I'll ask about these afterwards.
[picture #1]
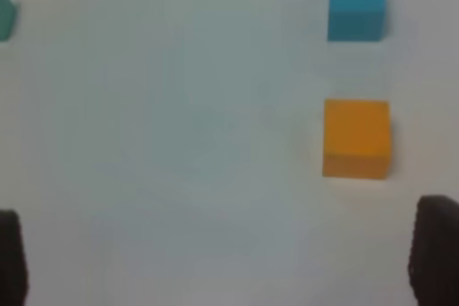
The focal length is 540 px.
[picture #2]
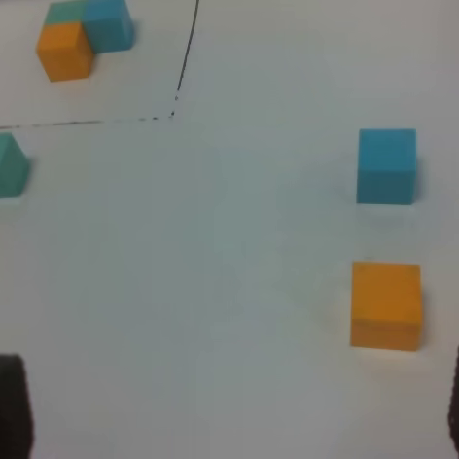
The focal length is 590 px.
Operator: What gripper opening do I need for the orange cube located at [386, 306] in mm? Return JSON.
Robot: {"answer_mm": 41}
